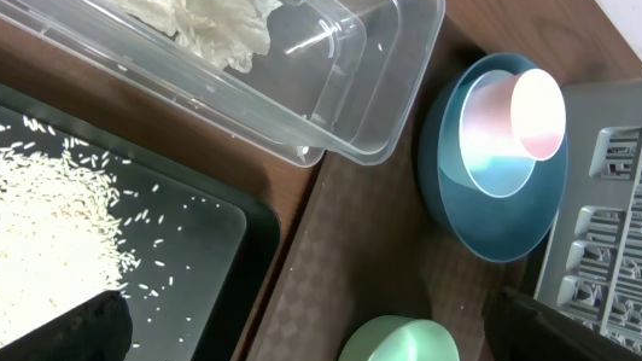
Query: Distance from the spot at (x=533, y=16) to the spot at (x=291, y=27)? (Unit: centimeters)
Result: 34.1 centimeters
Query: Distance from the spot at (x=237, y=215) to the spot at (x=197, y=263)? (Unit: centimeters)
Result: 4.5 centimeters
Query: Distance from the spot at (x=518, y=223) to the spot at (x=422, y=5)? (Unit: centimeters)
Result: 27.6 centimeters
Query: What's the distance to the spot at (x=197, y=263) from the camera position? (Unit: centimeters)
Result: 28.1 centimeters
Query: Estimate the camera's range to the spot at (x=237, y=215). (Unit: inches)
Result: 11.6 inches
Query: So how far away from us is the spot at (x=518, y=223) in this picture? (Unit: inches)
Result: 16.8 inches
